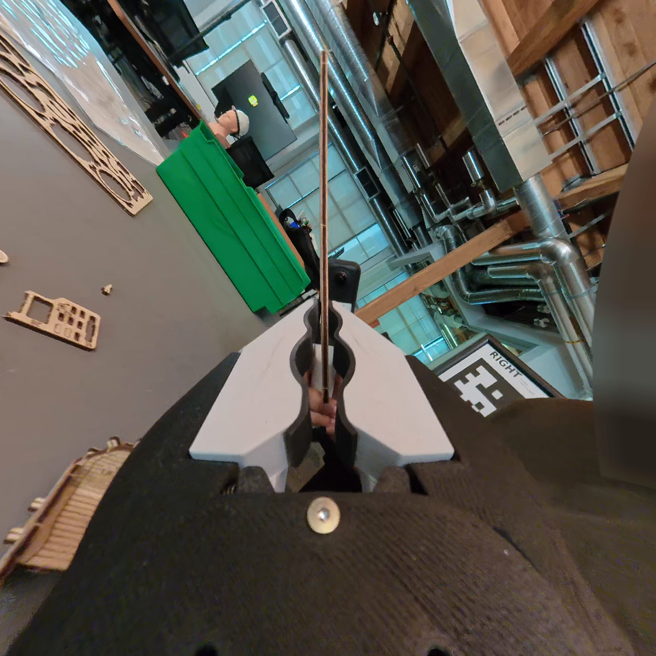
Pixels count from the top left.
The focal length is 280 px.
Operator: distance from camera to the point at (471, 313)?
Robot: around 420.2 cm
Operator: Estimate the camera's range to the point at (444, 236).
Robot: around 391.5 cm
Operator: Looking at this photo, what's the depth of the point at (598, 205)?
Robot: around 247.0 cm
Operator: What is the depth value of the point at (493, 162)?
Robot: around 235.7 cm
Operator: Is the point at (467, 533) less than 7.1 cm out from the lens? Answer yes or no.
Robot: yes
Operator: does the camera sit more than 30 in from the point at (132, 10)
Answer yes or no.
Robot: yes
